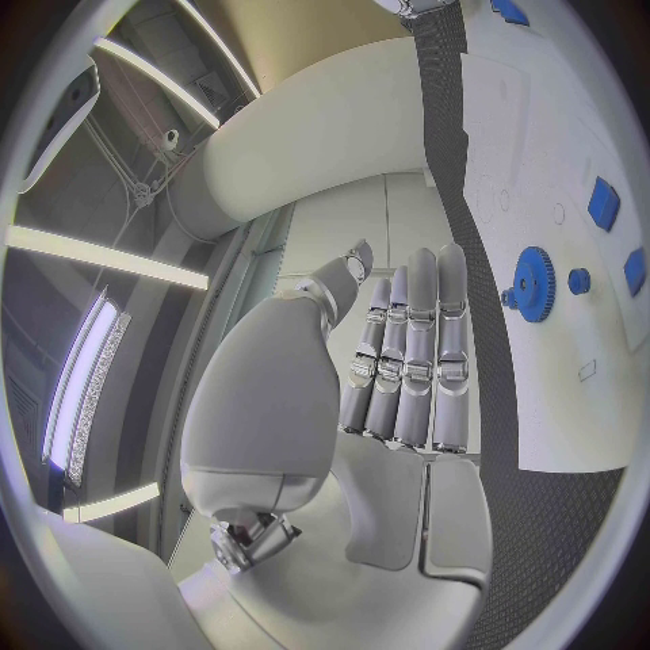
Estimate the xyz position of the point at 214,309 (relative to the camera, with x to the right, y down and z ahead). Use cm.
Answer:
(-117.5, -14.3, 169.0)

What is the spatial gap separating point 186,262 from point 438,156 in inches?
92.58

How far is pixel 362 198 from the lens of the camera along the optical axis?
1444mm

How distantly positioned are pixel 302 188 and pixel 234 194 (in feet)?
2.101

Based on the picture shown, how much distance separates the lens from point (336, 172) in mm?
1217

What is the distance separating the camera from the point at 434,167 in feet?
1.412

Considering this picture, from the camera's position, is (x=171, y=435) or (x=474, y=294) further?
(x=171, y=435)

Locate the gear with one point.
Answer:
[531, 283]

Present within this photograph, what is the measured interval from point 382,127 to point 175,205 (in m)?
2.084

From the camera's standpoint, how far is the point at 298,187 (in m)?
1.348

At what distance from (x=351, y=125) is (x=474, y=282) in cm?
117.1

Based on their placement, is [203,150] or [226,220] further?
[226,220]

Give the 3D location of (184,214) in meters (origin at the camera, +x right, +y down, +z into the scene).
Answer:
(-1.578, -0.988, 1.521)

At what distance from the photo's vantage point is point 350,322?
1.097m

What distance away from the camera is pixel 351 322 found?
109.4cm

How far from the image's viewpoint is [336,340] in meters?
1.080

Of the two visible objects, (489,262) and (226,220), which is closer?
(489,262)

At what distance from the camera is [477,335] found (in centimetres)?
29.1
